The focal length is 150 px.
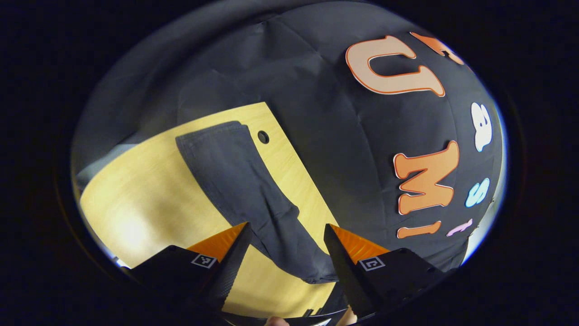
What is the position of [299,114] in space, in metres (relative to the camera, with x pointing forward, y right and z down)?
(0.556, 0.044, -0.234)

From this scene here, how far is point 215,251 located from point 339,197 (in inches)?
27.20

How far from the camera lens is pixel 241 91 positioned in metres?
0.577

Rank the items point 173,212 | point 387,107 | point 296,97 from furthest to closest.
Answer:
point 296,97
point 387,107
point 173,212

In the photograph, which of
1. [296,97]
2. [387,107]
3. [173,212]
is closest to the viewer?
[173,212]

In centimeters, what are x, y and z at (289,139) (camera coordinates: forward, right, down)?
(65.1, 0.2, -13.3)

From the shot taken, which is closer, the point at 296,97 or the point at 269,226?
the point at 269,226

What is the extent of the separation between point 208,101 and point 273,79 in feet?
1.150

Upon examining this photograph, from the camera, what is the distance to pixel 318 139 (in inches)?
22.64

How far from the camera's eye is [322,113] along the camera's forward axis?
504 millimetres

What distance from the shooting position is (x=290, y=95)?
524 mm

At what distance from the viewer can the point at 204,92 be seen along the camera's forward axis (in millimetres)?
524

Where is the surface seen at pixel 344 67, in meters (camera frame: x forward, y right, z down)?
(0.358, 0.187, -0.376)

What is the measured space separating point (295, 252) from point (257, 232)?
0.182 metres

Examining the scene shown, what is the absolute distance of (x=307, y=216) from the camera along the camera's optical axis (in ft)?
1.868

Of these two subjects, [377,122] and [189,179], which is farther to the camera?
[377,122]

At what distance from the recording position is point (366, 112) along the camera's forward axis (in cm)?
40.7

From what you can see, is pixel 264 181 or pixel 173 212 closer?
pixel 173 212

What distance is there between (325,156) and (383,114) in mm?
312

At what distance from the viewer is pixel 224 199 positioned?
31.6cm

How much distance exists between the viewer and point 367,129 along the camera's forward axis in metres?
0.439

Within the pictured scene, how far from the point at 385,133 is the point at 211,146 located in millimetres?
534

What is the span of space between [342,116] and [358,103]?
8.4 centimetres
